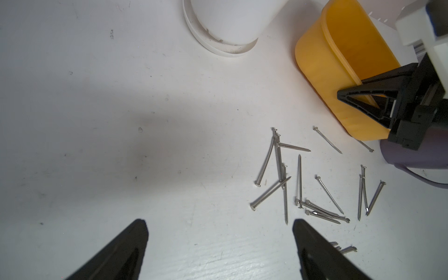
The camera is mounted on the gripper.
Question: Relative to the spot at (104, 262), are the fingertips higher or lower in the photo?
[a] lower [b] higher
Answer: b

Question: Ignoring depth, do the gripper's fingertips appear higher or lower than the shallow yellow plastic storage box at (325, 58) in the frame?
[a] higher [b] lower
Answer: b

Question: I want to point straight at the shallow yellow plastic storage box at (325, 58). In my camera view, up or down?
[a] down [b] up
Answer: b

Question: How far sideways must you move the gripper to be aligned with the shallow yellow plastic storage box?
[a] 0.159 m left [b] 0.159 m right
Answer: b

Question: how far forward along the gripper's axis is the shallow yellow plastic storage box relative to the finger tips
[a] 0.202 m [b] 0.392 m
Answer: a

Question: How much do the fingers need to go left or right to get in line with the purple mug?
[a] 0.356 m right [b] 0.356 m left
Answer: a

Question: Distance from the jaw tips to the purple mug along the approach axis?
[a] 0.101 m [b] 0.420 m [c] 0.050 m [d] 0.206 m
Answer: d

